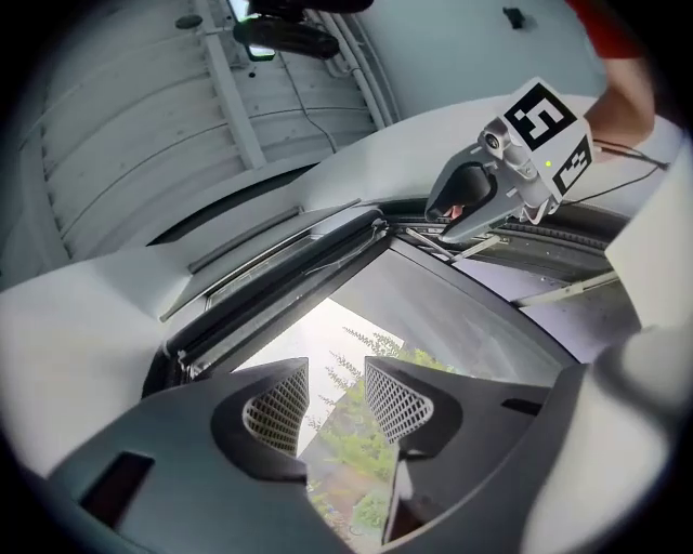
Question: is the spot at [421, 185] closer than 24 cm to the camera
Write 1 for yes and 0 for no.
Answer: 0

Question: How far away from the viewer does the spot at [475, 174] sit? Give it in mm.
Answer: 146 mm

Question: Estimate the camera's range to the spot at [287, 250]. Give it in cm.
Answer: 98.2 cm

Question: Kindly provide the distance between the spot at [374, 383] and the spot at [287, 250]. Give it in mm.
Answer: 992 mm

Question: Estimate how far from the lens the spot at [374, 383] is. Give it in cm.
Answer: 9.8 cm

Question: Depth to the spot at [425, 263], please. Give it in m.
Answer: 0.472 m

